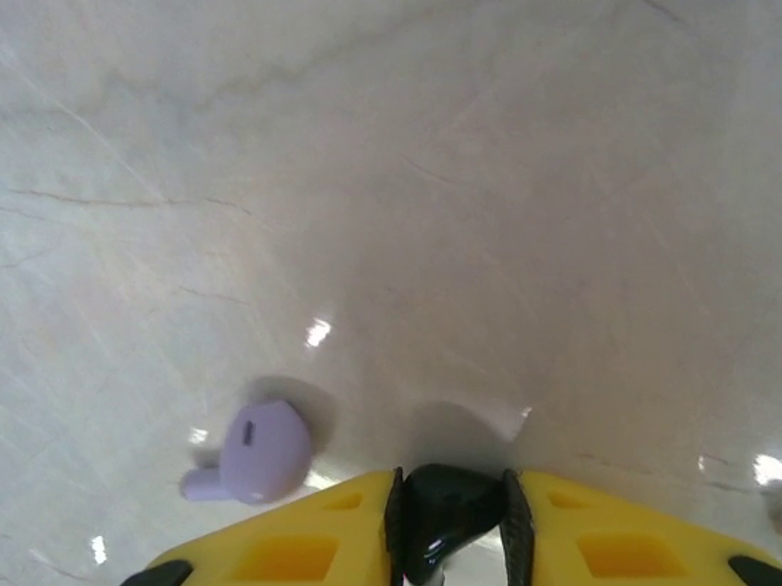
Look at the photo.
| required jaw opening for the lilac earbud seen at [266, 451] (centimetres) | 1.8 |
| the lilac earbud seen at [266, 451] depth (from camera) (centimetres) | 9.1 |
